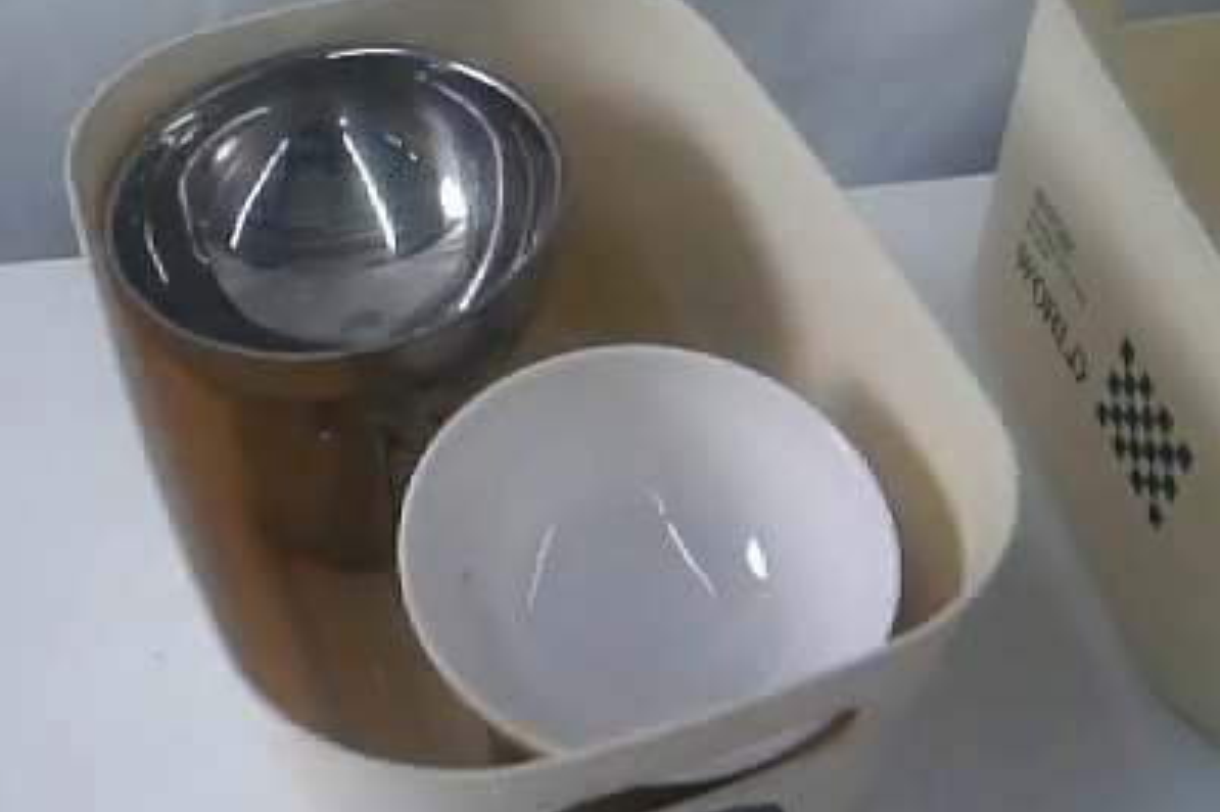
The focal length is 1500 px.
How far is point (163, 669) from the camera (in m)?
0.476
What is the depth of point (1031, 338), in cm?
49.1
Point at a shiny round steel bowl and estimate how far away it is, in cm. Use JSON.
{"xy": [335, 222], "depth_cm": 41.6}
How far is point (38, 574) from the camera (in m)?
0.499
